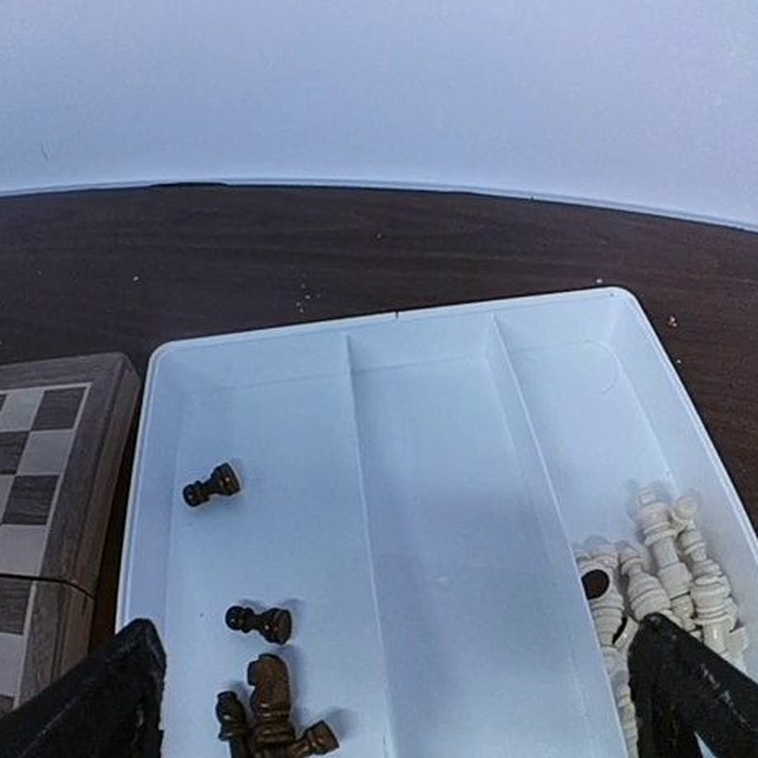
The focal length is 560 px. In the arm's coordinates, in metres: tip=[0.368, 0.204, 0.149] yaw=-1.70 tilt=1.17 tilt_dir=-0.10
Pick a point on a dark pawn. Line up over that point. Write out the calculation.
Dark pawn: pixel (223, 483)
Going straight down, the gripper lands at: (421, 725)
Offset right in the picture: about -0.092 m
Offset up in the picture: about 0.110 m
Picture right, in the arm's axes = (cos(yaw), sin(yaw)) = (cos(-1.70), sin(-1.70)) = (-0.129, -0.992)
Picture up, in the arm's axes = (-sin(yaw), cos(yaw)) = (0.992, -0.129)
Move = offset right * picture right + offset up * picture up = -0.092 * (-0.129, -0.992) + 0.110 * (0.992, -0.129) = (0.121, 0.077) m
Target = tip + move = (0.368, 0.204) + (0.121, 0.077) = (0.489, 0.281) m
Distance to move = sqrt(0.121^2 + 0.077^2) = 0.143 m
Already lined up (within 0.02 m)? 0.143 >= 0.02, so no
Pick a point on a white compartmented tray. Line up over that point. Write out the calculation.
White compartmented tray: pixel (427, 455)
Going straight down, the gripper lands at: (421, 725)
Offset right in the picture: about 0.006 m
Offset up in the picture: about 0.131 m
Picture right, in the arm's axes = (cos(yaw), sin(yaw)) = (cos(-1.70), sin(-1.70)) = (-0.129, -0.992)
Picture up, in the arm's axes = (-sin(yaw), cos(yaw)) = (0.992, -0.129)
Move = offset right * picture right + offset up * picture up = 0.006 * (-0.129, -0.992) + 0.131 * (0.992, -0.129) = (0.129, -0.023) m
Target = tip + move = (0.368, 0.204) + (0.129, -0.023) = (0.497, 0.181) m
Distance to move = sqrt(0.129^2 + (-0.023)^2) = 0.131 m
Already lined up (within 0.02 m)? 0.131 >= 0.02, so no
